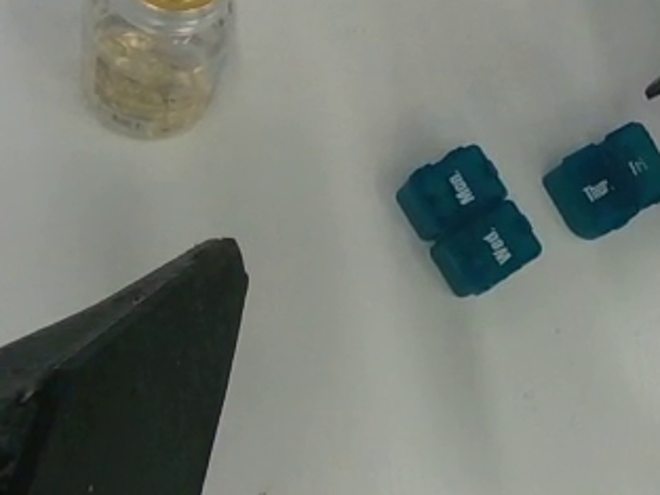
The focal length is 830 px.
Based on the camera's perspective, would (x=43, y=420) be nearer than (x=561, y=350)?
Yes

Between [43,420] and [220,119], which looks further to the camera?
[220,119]

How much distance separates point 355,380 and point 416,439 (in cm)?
3.4

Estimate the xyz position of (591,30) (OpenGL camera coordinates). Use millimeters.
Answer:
(139, 115, -416)

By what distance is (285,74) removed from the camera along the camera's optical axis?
1.195 feet

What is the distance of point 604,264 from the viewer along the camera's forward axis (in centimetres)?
38.2

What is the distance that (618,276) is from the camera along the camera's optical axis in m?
0.383

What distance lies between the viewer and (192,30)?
269 mm

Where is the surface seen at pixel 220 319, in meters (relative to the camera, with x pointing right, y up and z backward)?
(-0.017, -0.011, -0.143)

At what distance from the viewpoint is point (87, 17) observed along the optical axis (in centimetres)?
28.5

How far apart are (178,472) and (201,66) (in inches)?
7.65

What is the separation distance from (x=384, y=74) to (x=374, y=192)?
5.8cm

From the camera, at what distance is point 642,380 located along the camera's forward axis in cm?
37.2

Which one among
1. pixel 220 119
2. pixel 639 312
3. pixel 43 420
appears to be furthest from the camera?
pixel 639 312

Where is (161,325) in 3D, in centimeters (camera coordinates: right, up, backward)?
(-2.2, -1.0, -11.8)

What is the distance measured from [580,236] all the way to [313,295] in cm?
13.0

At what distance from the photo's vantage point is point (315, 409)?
333 mm

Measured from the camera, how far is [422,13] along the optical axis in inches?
15.38

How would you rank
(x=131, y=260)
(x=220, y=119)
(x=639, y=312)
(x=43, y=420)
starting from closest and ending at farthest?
1. (x=43, y=420)
2. (x=131, y=260)
3. (x=220, y=119)
4. (x=639, y=312)

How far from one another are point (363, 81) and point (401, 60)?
0.90 inches

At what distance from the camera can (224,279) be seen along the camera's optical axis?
0.475 ft

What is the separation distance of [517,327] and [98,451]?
0.931ft
